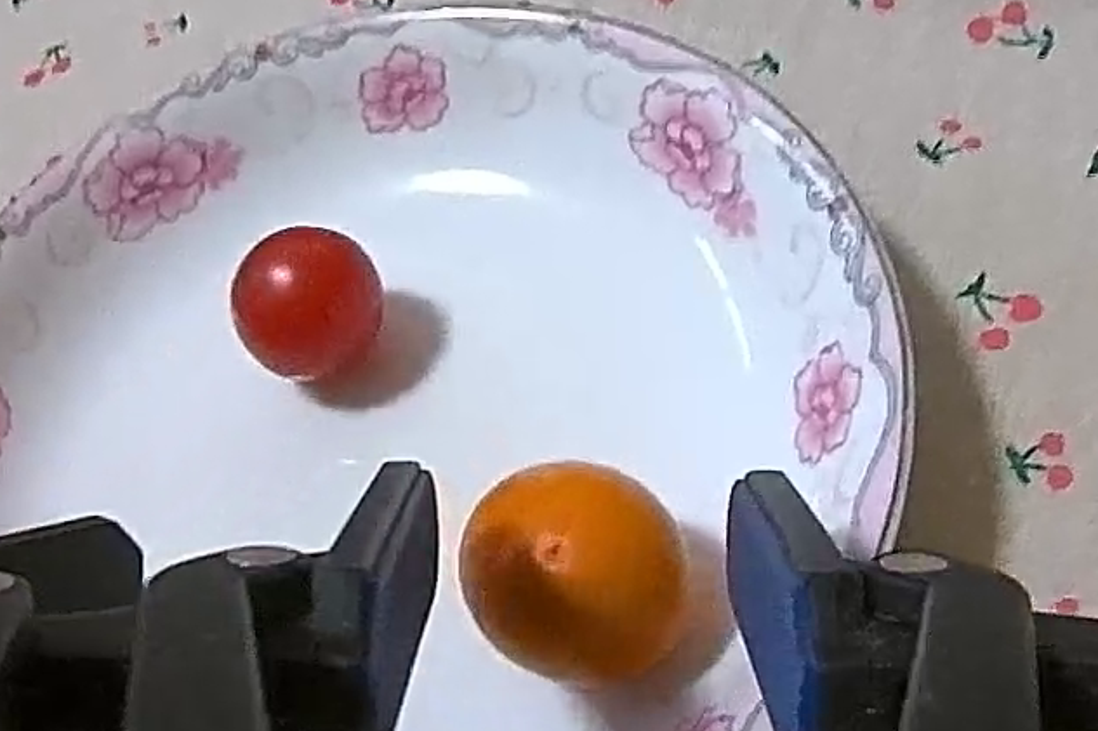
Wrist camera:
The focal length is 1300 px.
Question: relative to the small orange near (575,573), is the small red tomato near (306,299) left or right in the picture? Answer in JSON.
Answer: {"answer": "left"}

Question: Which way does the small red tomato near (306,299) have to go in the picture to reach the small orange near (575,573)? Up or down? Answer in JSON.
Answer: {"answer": "down"}

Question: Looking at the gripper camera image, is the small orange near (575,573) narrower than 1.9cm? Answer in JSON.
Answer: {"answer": false}

